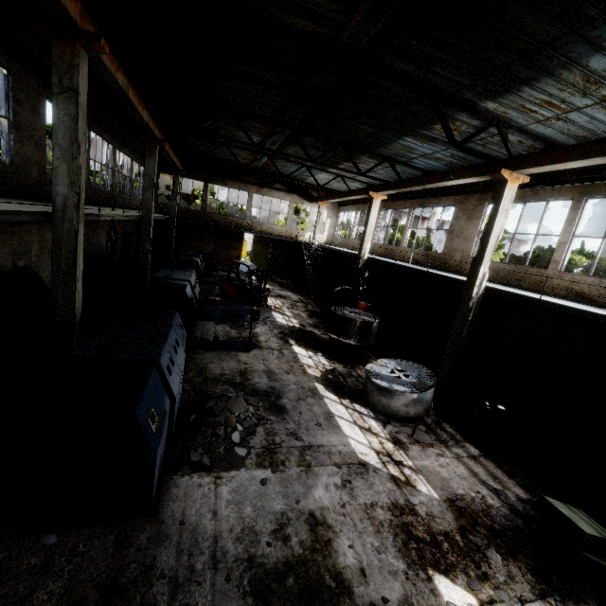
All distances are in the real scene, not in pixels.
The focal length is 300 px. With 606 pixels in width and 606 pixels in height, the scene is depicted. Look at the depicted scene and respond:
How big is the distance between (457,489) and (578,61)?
33.0 feet

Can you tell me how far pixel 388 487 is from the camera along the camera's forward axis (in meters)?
6.15

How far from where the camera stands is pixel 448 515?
18.8ft

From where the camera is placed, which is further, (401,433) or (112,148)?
(112,148)

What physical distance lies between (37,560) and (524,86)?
13.9m

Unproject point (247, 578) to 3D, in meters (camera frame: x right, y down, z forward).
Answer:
(-0.75, 3.73, 4.11)

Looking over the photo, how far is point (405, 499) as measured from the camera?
593 centimetres

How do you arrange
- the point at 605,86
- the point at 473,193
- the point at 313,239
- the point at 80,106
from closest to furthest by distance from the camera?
the point at 80,106, the point at 605,86, the point at 473,193, the point at 313,239

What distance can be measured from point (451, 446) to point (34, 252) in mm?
14997

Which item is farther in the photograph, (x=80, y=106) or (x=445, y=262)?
(x=445, y=262)

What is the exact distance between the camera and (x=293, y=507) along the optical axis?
5.30 meters

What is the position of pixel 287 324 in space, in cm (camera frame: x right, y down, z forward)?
(-81, 111, 1573)

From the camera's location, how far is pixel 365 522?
5273 mm

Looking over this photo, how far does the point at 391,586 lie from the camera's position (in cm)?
434

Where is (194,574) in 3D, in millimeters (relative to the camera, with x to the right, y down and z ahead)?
(-1438, 3599, 4020)

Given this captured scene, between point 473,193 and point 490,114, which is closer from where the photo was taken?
point 490,114

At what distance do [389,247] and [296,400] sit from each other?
15.8 m

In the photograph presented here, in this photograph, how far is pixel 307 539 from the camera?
15.7ft

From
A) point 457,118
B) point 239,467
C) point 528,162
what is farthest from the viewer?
point 457,118

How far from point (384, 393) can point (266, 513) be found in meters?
4.71

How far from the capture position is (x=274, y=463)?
244 inches

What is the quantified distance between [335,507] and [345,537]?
537 millimetres

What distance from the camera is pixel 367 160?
1817 centimetres
